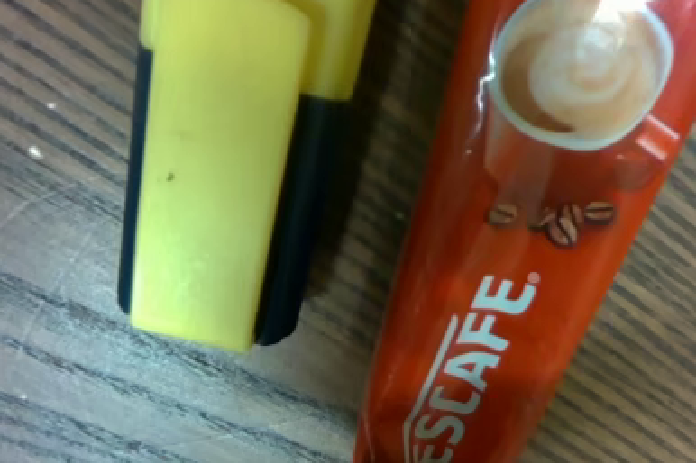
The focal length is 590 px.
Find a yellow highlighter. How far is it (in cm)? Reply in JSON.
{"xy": [253, 35], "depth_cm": 6.0}
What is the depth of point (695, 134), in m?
0.08
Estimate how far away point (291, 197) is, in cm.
7.0
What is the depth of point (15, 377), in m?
0.09
